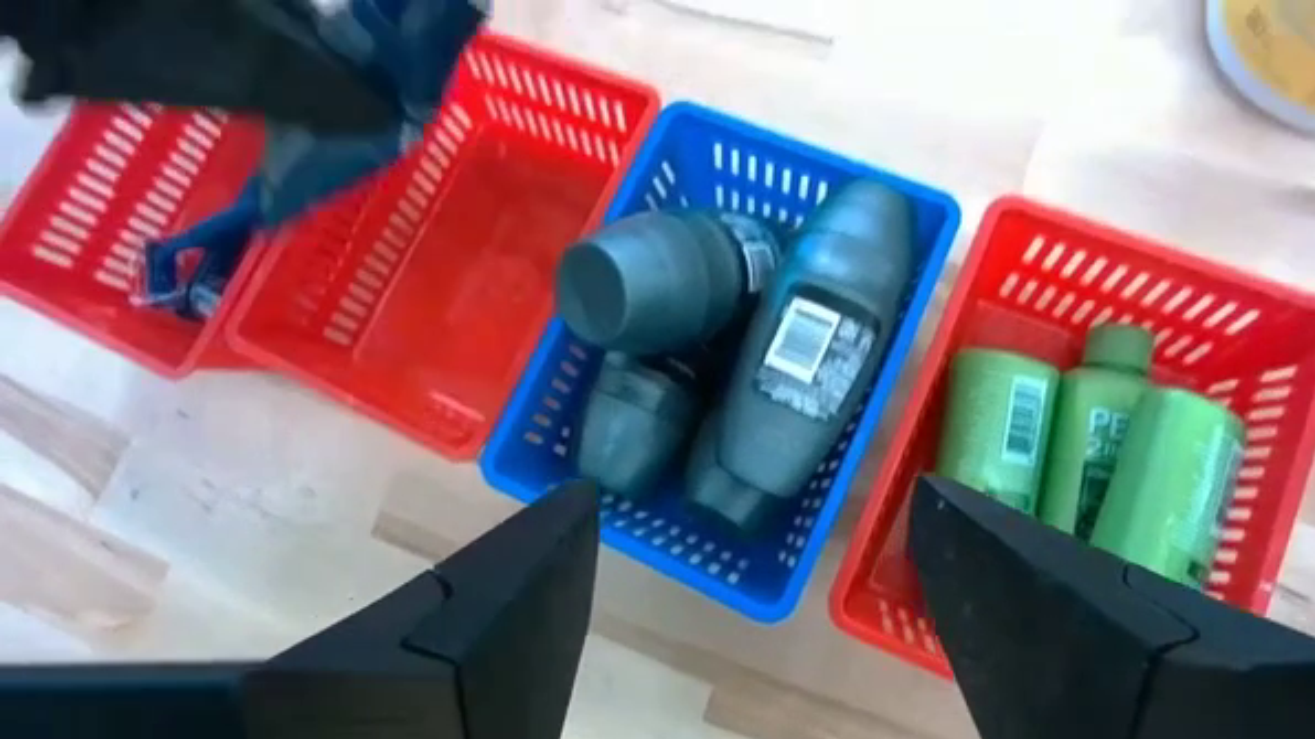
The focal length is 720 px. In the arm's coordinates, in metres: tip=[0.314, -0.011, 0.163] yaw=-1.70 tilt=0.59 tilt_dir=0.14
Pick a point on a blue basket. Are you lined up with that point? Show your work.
Blue basket: at (711, 550)
Spot straight below the gripper: (804, 533)
Error right in the picture ≈ -0.035 m
Error up in the picture ≈ -0.005 m
Picture right, in the arm's axes = (cos(yaw), sin(yaw)) = (cos(-1.70), sin(-1.70)) = (-0.129, -0.992)
Picture up, in the arm's axes = (-sin(yaw), cos(yaw)) = (0.992, -0.129)
Move = error right * picture right + error up * picture up = -0.035 * (-0.129, -0.992) + (-0.005) * (0.992, -0.129) = (0.000, 0.035) m
Target = tip + move = (0.314, -0.011) + (0.000, 0.035) = (0.314, 0.024) m
Length of the move = sqrt(0.000^2 + 0.035^2) = 0.035 m
Lined up (within 0.02 m)? 0.035 >= 0.02, so no
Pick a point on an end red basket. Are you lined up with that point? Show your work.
End red basket: at (91, 210)
Spot straight below the gripper: (804, 533)
Error right in the picture ≈ -0.303 m
Error up in the picture ≈ 0.139 m
Picture right, in the arm's axes = (cos(yaw), sin(yaw)) = (cos(-1.70), sin(-1.70)) = (-0.129, -0.992)
Picture up, in the arm's axes = (-sin(yaw), cos(yaw)) = (0.992, -0.129)
Move = error right * picture right + error up * picture up = -0.303 * (-0.129, -0.992) + 0.139 * (0.992, -0.129) = (0.177, 0.283) m
Target = tip + move = (0.314, -0.011) + (0.177, 0.283) = (0.491, 0.272) m
Length of the move = sqrt(0.177^2 + 0.283^2) = 0.334 m
Lined up (within 0.02 m)? 0.334 >= 0.02, so no
